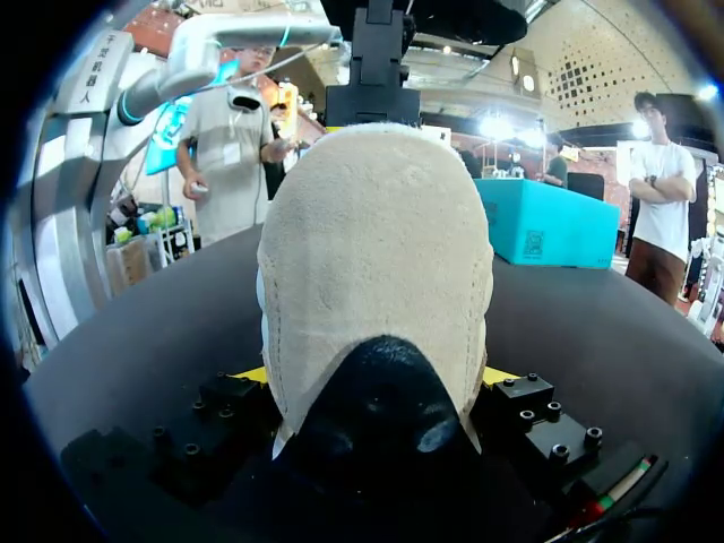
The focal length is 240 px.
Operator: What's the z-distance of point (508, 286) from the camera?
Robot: Looks like 0.26 m.
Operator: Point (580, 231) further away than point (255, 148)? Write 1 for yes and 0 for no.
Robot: 0
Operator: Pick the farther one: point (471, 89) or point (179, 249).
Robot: It would be point (471, 89).
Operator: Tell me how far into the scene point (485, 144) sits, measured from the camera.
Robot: Estimated at 4.58 m.
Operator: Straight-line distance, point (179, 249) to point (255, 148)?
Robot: The distance is about 1.39 m.
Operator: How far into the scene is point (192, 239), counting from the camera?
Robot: Approximately 1.70 m.
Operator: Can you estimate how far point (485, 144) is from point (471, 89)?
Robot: I'd say 1.54 m.
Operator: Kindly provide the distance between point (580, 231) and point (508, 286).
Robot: About 0.24 m, straight-line.
